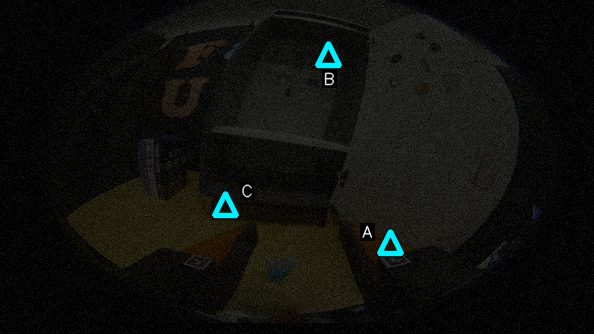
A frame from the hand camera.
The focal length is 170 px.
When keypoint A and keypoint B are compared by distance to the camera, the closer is keypoint A.
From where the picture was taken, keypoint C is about 60 centimeters away.
